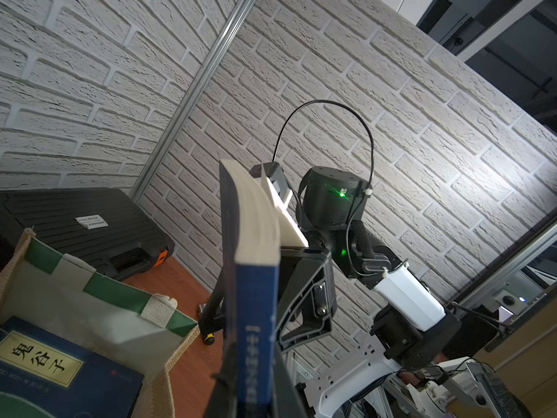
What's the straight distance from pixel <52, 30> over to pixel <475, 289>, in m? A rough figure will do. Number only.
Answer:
1.11
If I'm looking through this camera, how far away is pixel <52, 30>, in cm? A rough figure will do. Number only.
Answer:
36
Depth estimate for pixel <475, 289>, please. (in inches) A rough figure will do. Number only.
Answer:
28
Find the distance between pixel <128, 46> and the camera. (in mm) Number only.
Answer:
479
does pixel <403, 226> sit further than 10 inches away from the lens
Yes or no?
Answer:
Yes
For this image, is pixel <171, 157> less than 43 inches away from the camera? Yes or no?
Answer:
Yes
